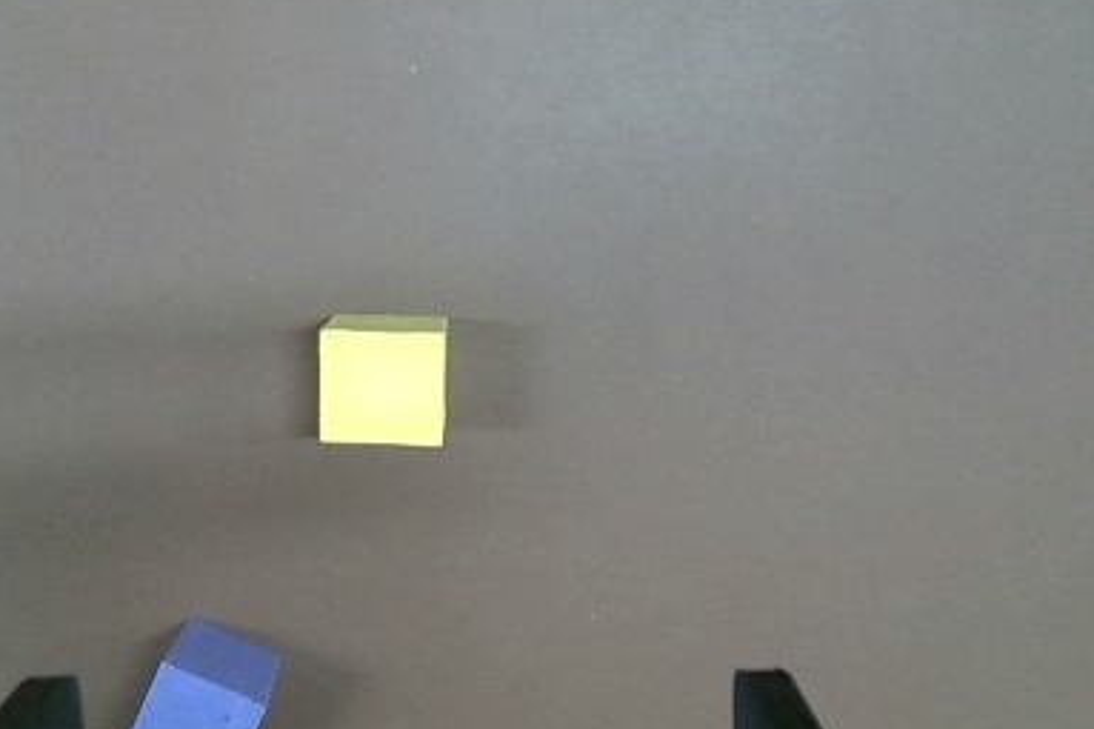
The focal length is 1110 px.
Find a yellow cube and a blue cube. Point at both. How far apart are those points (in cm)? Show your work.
Yellow cube: pixel (378, 358), depth ≈ 56.2 cm
Blue cube: pixel (212, 687), depth ≈ 57.9 cm
Offset across the image ≈ 19.6 cm
Depth offset = 57.9 - 56.2 = 1.7 cm
Total distance = √(offset across the image² + depth offset²) = √(19.6² + 1.7²) = 19.7 cm
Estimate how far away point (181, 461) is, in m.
0.62
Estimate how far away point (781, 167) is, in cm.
60.8
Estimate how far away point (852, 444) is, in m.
0.63
